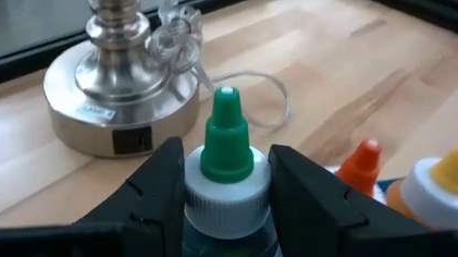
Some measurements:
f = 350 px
### What is the depth value of the green squeeze bottle at (226, 141)?
~93 mm

### What left-right shift would put the TCP in line with the green squeeze bottle at (226, 141)?
Left 3 mm

